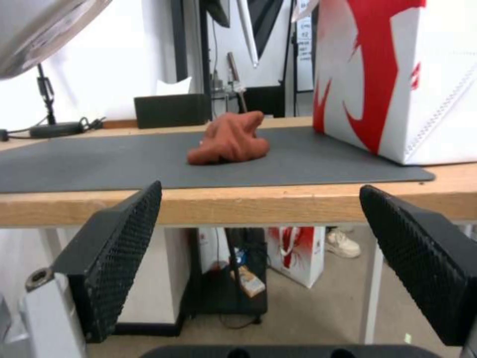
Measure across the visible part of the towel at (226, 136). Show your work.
Actual size ≈ 7.3 cm
Endpoints: (225, 113), (229, 162)
Size in the image = √((229 - 225)² + (162 - 113)²) = 49 px
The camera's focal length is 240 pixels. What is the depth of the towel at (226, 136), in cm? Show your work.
Depth = focal length · actual size / size in the image = 240 · 7.3 / 49 = 35.8 cm
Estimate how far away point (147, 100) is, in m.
0.790
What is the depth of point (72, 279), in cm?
6.9
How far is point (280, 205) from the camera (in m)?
0.238
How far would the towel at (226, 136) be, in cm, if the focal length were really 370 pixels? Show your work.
Depth = focal length · actual size / size in the image = 370 · 7.3 / 49 = 55.1 cm
